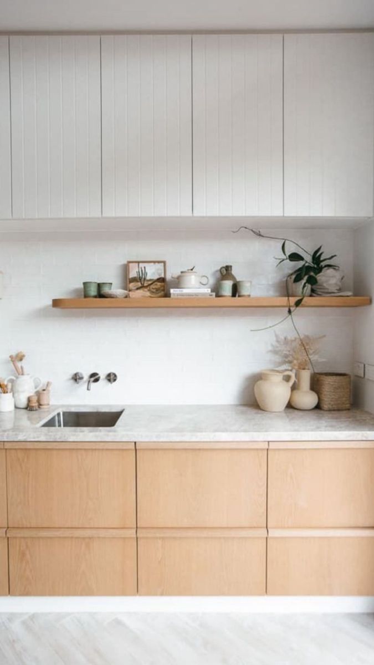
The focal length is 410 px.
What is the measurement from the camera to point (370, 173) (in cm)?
207

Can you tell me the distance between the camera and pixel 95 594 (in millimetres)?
1943

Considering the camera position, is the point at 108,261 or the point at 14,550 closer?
the point at 14,550

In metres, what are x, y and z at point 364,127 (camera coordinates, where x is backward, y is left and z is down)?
(-2.05, -0.89, -1.03)

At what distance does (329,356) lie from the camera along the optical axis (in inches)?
98.7

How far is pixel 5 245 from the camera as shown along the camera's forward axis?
2.53 m

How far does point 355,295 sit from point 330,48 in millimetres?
1294

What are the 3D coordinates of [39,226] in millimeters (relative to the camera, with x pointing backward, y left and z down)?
(-2340, 849, -606)

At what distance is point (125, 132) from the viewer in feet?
6.74

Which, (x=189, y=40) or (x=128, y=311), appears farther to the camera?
(x=128, y=311)

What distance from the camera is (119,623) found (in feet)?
6.27

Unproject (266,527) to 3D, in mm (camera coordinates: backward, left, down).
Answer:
(-1929, -375, 924)

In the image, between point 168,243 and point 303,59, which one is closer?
point 303,59

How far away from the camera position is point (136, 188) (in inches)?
81.5

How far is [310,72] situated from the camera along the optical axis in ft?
6.67

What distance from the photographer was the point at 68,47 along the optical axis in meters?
2.04

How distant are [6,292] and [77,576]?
164 cm

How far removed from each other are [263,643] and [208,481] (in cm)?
72

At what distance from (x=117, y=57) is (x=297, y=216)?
1.20 metres

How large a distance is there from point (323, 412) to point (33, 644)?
177 centimetres

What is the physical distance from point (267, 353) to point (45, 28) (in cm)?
210
